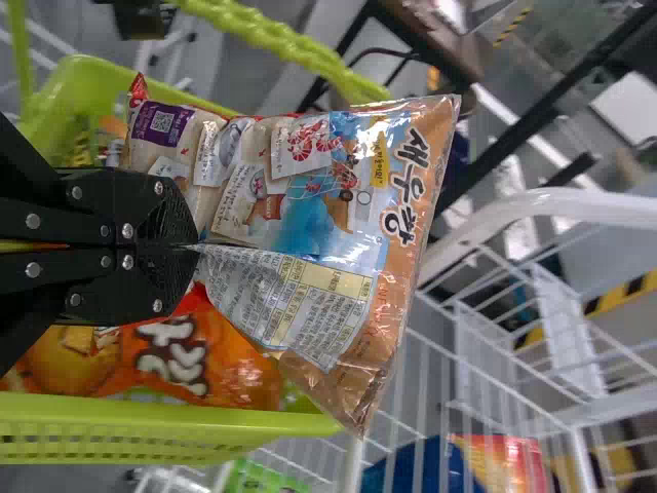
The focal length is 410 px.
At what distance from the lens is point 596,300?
1763 millimetres

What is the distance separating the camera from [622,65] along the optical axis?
4.572ft

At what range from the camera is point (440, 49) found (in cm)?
97.8

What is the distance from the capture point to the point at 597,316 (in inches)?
67.61

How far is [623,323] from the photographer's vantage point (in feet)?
5.264

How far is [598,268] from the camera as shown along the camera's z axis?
72.99 inches

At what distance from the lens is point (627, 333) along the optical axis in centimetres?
156.5

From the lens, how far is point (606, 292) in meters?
1.749

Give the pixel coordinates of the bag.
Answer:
(309, 196)

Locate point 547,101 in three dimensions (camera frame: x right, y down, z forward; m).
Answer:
(0.823, -0.550, 1.538)
